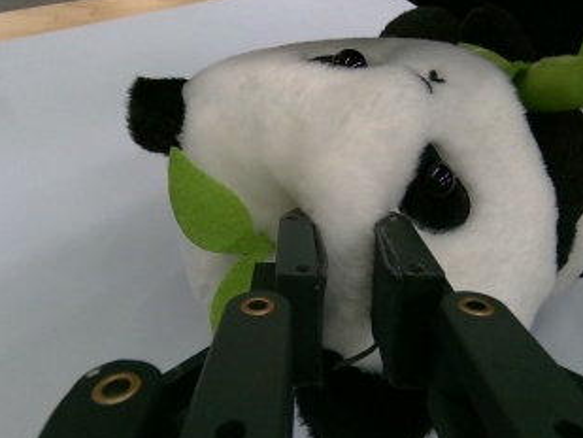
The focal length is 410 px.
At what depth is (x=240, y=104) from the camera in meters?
0.12

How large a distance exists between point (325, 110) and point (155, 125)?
0.05 m

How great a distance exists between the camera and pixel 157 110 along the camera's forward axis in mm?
126

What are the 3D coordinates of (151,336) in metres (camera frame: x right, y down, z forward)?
(-0.063, 0.053, 0.186)

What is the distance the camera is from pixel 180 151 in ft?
0.43

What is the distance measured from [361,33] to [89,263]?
13.94 inches

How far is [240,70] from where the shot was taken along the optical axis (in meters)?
0.12

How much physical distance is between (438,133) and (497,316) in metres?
0.06

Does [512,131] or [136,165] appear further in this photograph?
[136,165]

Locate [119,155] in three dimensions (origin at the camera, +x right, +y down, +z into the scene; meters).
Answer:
(-0.102, -0.037, 0.246)

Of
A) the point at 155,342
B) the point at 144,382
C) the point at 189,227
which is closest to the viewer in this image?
the point at 144,382

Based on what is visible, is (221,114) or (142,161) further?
(142,161)

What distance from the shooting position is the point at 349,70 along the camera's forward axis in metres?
0.11

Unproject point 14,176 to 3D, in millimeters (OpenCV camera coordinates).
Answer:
(-147, -23, 221)

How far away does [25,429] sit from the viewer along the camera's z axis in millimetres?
154

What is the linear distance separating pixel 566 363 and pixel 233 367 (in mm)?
248

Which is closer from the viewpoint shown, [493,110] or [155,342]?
[493,110]

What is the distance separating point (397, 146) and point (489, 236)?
0.04 m

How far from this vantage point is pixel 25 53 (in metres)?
0.28

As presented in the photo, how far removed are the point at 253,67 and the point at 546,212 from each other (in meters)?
0.09

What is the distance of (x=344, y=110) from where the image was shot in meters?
0.12

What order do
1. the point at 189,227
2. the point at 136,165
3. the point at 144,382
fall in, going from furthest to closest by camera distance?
the point at 136,165
the point at 189,227
the point at 144,382

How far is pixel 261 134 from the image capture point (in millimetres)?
129
